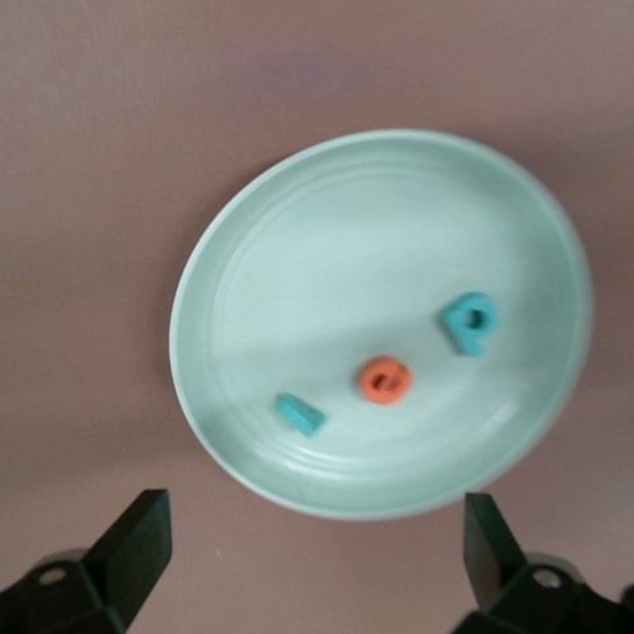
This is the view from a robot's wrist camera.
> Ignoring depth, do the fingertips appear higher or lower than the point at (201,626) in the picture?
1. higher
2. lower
1.
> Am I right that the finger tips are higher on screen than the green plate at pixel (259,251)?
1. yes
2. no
2.
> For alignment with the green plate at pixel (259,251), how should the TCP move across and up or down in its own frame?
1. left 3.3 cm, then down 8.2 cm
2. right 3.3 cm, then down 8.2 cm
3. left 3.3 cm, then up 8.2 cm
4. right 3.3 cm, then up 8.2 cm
3.
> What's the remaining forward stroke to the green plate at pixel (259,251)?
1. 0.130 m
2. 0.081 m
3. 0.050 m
2.
